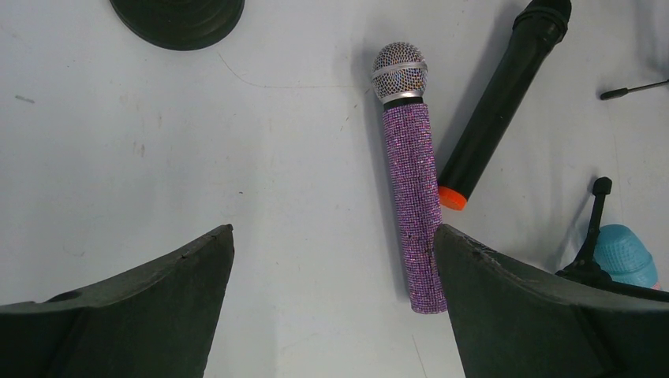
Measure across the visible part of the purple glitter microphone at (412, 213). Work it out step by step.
Physical span: about 23.6 cm
Opposite edges: (396, 42), (422, 313)
Span in pixels = sqrt((422 - 396)^2 + (313 - 42)^2) = 272 px
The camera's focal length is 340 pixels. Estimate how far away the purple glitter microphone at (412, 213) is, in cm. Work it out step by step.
Depth = focal length * physical span / span in pixels = 340 * 23.6 / 272 = 29.5 cm
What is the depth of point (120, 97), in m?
0.278
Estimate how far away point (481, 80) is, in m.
0.355
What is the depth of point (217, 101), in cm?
29.5
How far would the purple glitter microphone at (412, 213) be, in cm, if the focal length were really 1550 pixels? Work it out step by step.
Depth = focal length * physical span / span in pixels = 1550 * 23.6 / 272 = 134.5 cm
